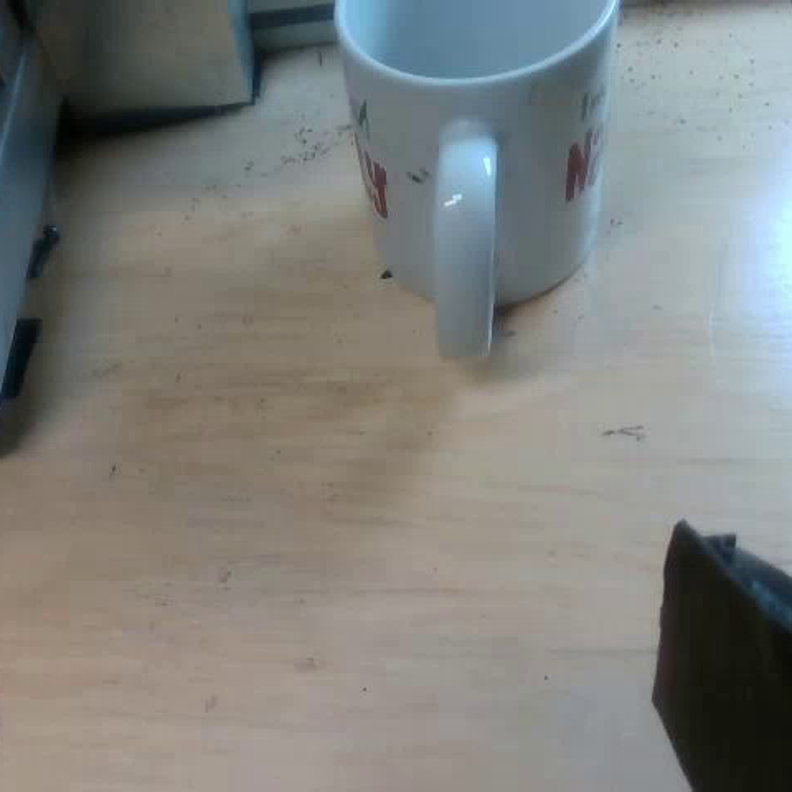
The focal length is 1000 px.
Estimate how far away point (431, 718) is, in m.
0.271
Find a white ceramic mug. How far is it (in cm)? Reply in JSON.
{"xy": [477, 98], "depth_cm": 27.2}
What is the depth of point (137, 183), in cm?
41.5
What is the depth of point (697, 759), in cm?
10.3
